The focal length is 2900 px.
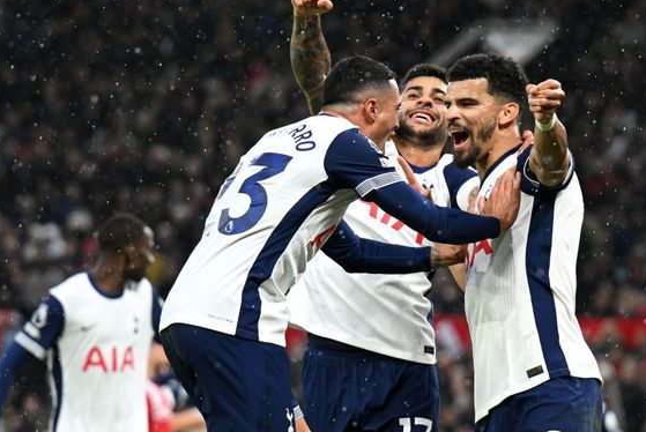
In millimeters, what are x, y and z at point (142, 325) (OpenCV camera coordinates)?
(-1045, 633, 16790)

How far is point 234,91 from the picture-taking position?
137 ft

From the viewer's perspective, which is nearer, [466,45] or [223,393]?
[223,393]

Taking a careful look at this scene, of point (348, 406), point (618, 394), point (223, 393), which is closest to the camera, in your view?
point (223, 393)

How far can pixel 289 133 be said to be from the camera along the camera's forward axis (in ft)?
37.2

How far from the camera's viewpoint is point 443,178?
1328cm

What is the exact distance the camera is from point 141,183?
3803 centimetres

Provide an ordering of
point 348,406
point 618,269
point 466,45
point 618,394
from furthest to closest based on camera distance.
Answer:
point 466,45 > point 618,269 > point 618,394 > point 348,406

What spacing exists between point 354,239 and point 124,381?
4.60 metres

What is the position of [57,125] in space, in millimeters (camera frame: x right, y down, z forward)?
(-3686, -1258, 40200)

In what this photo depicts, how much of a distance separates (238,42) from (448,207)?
31.3 meters

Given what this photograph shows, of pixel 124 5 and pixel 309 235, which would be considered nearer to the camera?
pixel 309 235

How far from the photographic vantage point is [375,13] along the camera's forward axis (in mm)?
43350

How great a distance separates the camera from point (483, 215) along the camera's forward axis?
10963 mm

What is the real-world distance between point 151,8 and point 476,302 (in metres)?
32.6

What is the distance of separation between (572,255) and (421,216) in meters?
0.60

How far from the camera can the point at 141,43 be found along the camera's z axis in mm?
42976

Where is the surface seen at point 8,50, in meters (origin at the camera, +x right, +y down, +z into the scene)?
(-4.58, -2.42, 42.24)

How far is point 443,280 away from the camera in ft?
106

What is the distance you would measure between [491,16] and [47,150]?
7.79 metres

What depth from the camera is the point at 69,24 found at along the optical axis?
43.2m

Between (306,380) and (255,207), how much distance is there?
2.50 metres

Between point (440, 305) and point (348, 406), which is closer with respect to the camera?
point (348, 406)
